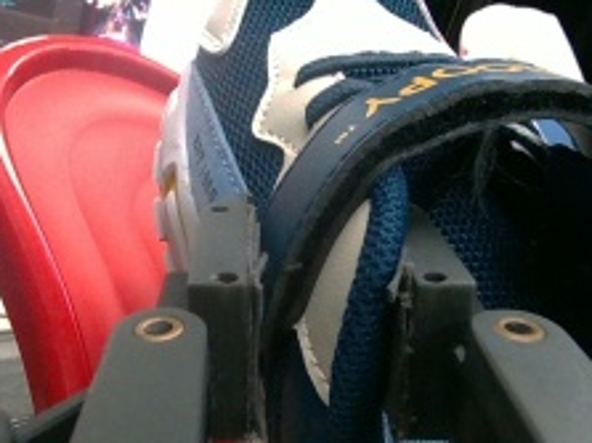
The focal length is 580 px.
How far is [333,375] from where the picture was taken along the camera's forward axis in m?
0.087

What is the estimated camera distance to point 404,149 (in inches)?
3.55

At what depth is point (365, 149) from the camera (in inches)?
3.49

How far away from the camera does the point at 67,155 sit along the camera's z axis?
215 mm

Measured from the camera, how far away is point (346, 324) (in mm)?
87

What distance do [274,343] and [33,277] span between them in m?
0.112

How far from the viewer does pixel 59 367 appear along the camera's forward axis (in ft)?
0.544

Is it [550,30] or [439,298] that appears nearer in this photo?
[439,298]

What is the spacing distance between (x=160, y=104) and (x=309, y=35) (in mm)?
138

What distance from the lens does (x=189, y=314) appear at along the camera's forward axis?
78 millimetres

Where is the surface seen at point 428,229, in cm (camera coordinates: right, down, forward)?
(2.2, 0.1, 9.7)

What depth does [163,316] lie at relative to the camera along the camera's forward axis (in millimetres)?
77

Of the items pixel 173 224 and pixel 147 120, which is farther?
pixel 147 120

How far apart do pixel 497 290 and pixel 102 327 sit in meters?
0.120

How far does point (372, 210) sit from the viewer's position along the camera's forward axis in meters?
0.091

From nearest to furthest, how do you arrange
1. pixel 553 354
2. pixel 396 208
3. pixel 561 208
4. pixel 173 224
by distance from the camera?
pixel 553 354 < pixel 396 208 < pixel 561 208 < pixel 173 224

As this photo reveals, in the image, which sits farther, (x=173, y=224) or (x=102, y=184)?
(x=102, y=184)

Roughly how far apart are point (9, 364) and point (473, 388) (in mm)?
1779

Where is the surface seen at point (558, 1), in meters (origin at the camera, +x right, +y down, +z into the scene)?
(0.622, -0.522, 1.418)

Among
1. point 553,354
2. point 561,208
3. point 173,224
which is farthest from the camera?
point 173,224

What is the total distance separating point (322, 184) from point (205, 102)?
6.1cm

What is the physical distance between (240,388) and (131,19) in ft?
5.800

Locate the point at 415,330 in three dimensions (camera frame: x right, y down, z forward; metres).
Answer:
(0.017, 0.016, 0.083)
